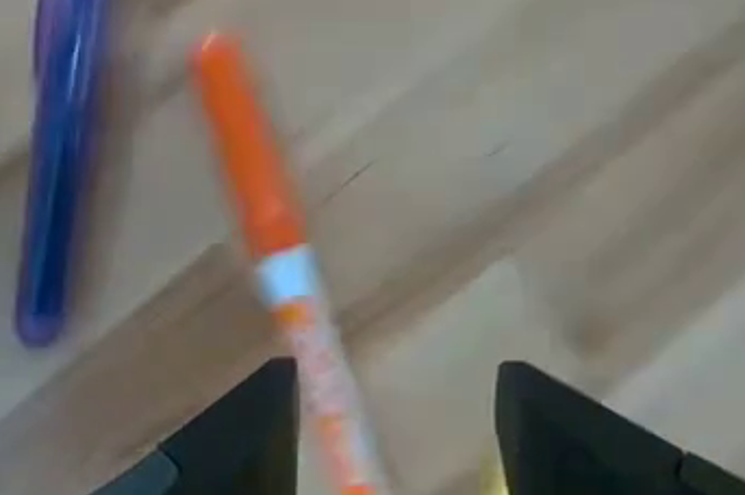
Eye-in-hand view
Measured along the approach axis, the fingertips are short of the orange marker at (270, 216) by 52 mm.
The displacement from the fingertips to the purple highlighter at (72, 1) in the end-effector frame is 66 mm to the left, 59 mm up and 56 mm forward.
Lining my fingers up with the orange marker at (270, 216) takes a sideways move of 27 mm to the left.
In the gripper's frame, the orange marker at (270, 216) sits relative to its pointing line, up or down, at 15 mm up.
